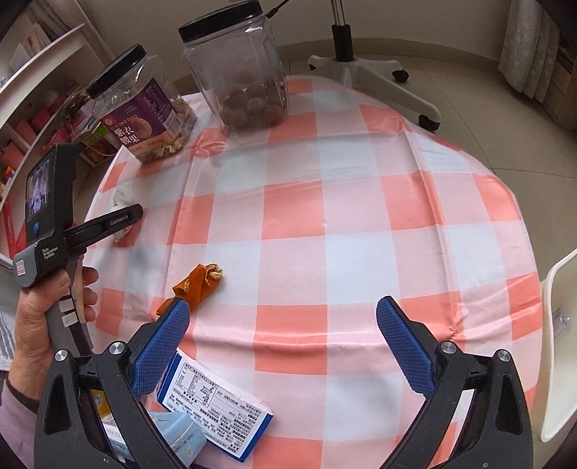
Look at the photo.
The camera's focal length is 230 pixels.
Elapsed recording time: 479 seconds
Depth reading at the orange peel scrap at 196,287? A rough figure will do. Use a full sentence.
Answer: The range from the camera to the orange peel scrap at 196,287 is 17cm.
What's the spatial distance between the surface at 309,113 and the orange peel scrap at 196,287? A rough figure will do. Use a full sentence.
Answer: Between the surface at 309,113 and the orange peel scrap at 196,287, the distance is 23cm.
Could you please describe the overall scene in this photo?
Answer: A table with a pink and white checked cloth holds two clear jars with black lids, a crumpled orange item and some packaging. A hand on the left holds a dark handheld device, and black gripper fingers with blue pads reach in from the bottom. Behind the table are a tiled floor, the wheeled base of a chair and some shelves.
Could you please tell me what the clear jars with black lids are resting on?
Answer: The jars are resting on the table with the checked cloth.
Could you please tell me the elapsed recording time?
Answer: 479 seconds
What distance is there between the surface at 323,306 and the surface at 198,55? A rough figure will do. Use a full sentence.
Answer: Going straight from the surface at 323,306 to the surface at 198,55 covers 27cm.
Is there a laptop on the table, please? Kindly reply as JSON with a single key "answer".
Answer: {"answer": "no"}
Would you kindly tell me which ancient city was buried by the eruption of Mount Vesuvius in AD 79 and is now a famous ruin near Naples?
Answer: The city was Pompeii.
